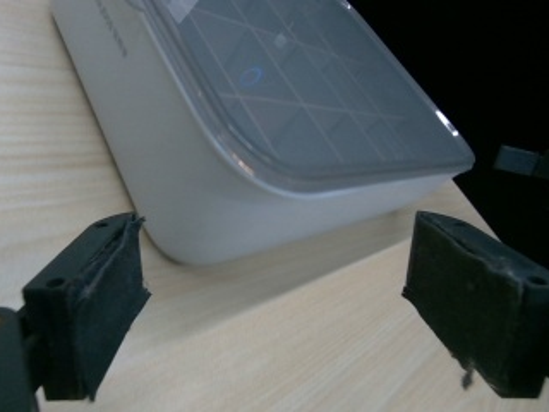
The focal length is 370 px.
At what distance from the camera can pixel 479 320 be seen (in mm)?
76

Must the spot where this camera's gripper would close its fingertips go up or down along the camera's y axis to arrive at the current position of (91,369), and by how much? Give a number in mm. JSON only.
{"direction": "down", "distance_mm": 24}

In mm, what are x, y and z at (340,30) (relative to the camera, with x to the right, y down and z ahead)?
(66, -178, 382)

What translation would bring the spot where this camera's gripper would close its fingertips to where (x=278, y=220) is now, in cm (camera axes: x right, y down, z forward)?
(0.1, 0.0, 7.0)

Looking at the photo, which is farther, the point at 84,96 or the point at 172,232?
the point at 84,96

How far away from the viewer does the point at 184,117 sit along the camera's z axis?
0.479 ft

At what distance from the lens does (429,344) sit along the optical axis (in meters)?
0.292

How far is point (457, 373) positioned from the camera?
0.294 metres

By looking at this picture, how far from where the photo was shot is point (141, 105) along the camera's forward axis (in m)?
0.168

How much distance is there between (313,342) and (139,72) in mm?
172

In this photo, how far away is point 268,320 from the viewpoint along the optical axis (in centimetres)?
20.7

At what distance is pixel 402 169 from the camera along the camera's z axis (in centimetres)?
21.7

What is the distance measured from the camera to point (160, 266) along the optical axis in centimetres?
18.3

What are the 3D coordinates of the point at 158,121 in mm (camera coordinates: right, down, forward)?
(-51, -37, 159)

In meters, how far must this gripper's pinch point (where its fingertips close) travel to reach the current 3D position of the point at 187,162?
0.057

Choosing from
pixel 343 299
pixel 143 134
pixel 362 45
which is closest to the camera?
pixel 143 134

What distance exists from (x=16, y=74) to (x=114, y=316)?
18.4 centimetres

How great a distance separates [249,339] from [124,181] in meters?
0.106

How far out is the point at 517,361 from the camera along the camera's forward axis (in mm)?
70

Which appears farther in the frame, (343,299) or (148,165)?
(343,299)

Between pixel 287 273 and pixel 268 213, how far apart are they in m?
0.082

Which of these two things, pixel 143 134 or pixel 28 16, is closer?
pixel 143 134

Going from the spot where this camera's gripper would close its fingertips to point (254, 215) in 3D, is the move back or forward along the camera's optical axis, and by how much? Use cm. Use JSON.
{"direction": "forward", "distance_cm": 4.8}

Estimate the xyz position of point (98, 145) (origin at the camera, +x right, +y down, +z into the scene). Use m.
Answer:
(-0.099, -0.034, 0.202)

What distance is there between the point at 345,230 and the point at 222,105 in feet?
0.636

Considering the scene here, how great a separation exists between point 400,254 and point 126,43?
0.279 m

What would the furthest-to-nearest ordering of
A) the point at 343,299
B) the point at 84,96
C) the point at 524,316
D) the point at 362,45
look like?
the point at 362,45 > the point at 343,299 > the point at 84,96 > the point at 524,316
